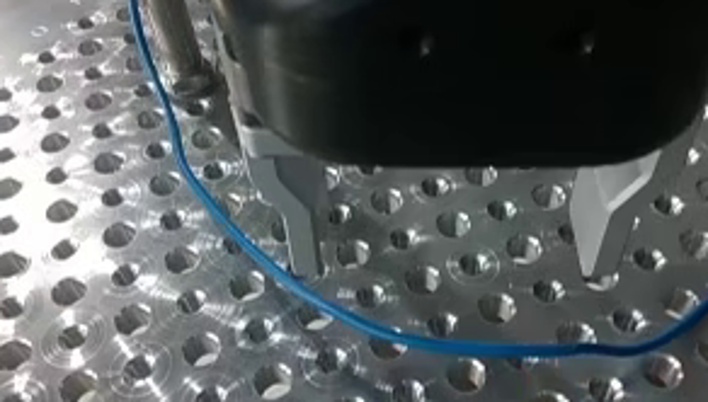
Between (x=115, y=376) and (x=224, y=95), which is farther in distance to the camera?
(x=224, y=95)

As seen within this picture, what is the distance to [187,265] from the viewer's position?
7.74 inches

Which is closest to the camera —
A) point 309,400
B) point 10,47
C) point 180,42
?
point 309,400

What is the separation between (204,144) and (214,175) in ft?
0.044

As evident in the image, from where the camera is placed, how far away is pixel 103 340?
182mm

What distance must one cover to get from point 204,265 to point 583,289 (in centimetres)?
9.7

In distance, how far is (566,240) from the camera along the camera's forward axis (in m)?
0.192

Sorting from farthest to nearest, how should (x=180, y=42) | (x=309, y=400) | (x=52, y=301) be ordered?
(x=180, y=42)
(x=52, y=301)
(x=309, y=400)

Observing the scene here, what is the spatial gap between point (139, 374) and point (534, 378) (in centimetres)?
9.2

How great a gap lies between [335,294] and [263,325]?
0.064ft

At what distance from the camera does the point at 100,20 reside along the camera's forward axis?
267mm

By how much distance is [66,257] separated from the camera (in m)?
0.200

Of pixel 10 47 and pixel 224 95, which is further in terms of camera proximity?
pixel 10 47

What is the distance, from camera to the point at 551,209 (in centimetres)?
19.7

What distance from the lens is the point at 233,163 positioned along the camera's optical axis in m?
0.217

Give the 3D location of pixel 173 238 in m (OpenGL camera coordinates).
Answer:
(-0.048, -0.010, -0.201)

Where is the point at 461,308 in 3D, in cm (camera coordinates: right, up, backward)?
(2.7, -2.7, -17.9)

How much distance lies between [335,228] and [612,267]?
7.3 cm

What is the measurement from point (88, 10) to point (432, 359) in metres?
0.183

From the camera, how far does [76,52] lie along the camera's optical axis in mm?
256

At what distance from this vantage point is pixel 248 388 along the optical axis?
6.72 inches

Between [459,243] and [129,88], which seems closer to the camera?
[459,243]

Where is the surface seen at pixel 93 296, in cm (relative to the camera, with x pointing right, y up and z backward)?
(-6.6, -2.4, -19.1)
